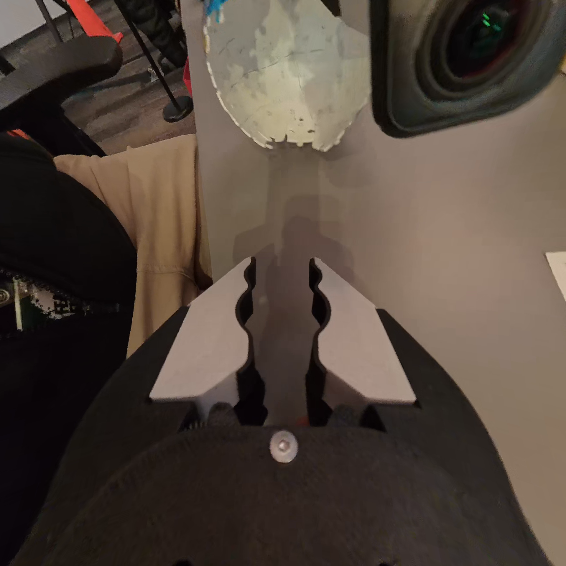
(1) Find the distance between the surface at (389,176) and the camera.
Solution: 20.7 centimetres
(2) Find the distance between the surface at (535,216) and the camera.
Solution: 16.4 centimetres
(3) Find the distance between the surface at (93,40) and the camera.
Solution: 30.5 centimetres
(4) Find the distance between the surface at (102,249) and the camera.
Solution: 21.7 centimetres
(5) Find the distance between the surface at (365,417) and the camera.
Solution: 6.5 centimetres
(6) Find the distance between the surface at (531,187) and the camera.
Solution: 17.3 centimetres
